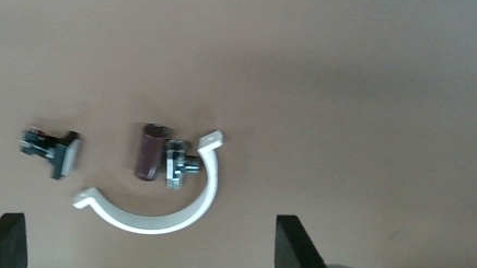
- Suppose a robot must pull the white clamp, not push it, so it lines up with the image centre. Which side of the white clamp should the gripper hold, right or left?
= right
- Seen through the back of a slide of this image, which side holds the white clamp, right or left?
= right
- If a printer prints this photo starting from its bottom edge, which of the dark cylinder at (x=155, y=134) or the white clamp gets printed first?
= the white clamp
